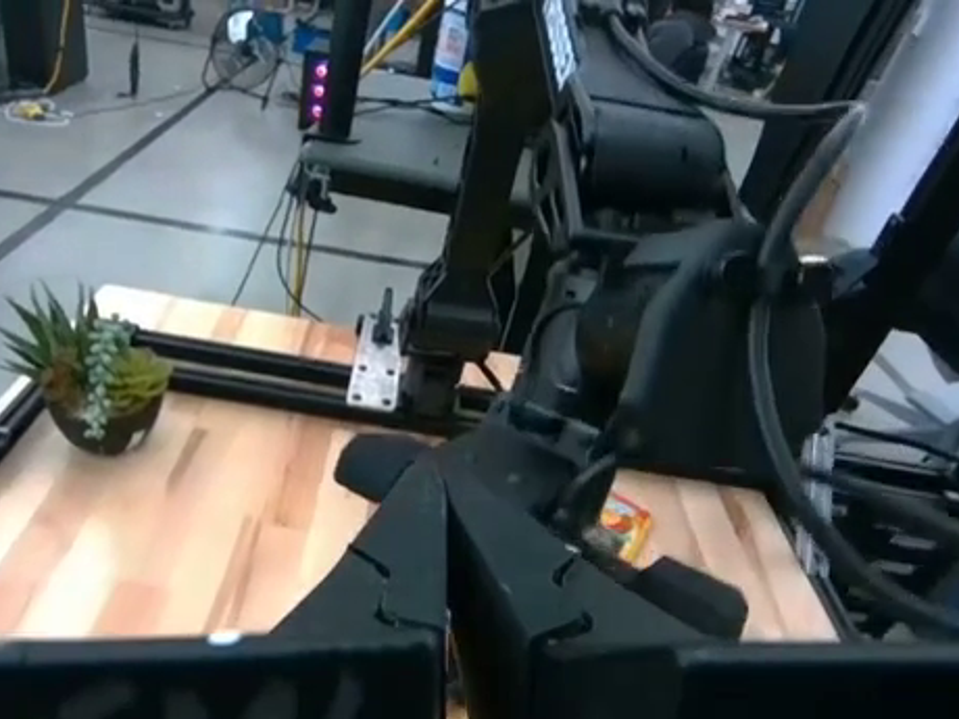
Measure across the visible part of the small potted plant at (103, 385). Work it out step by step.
Actual size ≈ 14.7 cm
Edges: (27, 304), (148, 433)
Size in pixels = √((148 - 27)² + (433 - 304)²) = 177 px
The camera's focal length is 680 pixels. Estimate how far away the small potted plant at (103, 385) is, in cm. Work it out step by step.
Depth = focal length × actual size / size in pixels = 680 × 14.7 / 177 = 56.5 cm
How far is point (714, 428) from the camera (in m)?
0.210
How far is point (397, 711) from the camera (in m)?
0.037
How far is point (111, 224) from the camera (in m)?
2.856
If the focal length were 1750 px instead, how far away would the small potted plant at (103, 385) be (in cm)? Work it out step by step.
Depth = focal length × actual size / size in pixels = 1750 × 14.7 / 177 = 145.3 cm
